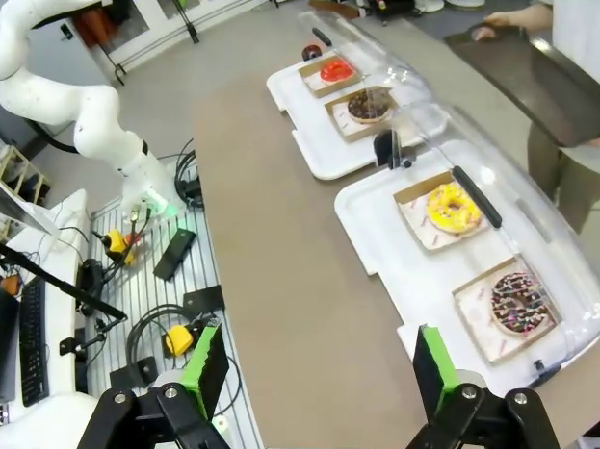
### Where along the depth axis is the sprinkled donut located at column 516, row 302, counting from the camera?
Roughly 432 mm

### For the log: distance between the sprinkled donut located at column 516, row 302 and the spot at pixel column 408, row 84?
Roughly 398 mm

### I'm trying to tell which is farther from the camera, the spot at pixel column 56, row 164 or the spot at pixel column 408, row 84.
The spot at pixel column 56, row 164

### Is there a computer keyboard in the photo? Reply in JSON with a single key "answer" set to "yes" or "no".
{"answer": "yes"}

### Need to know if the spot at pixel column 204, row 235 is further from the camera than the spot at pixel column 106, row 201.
Nope

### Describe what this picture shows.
A gripper with green-edged fingers is over a brown work surface beside white trays with clear covers holding donuts in small cardboard boxes, with a white robot arm on the left and a person holding a dark tray at the upper right.

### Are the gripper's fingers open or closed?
The gripper's fingers are open, with a gap between them.

